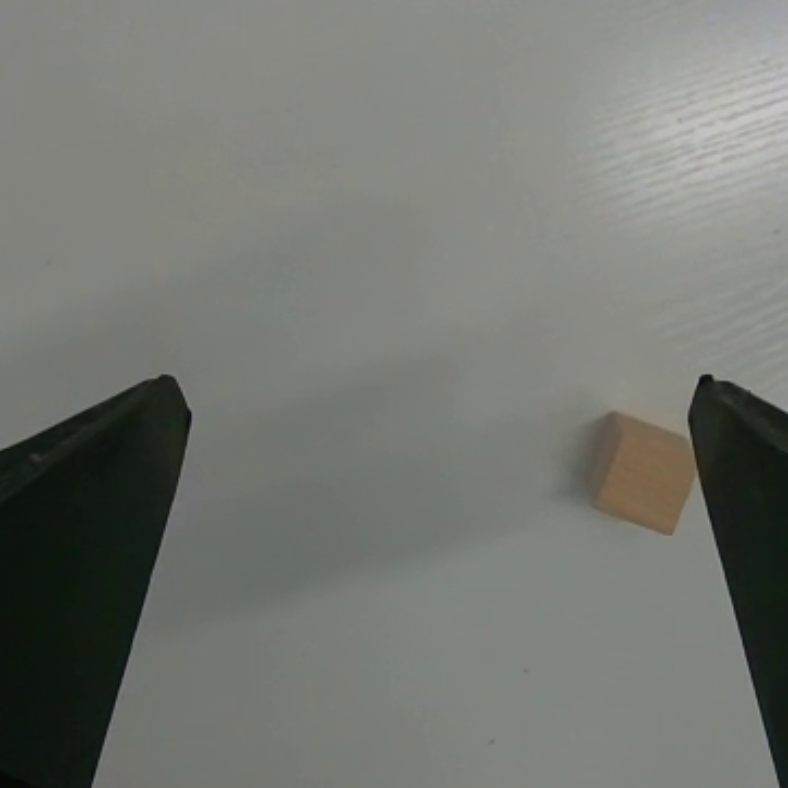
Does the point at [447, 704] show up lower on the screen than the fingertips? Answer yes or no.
yes
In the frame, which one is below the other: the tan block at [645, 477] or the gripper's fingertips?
the tan block at [645, 477]
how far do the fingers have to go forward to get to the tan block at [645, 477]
0.058 m
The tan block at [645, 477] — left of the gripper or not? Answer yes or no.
no
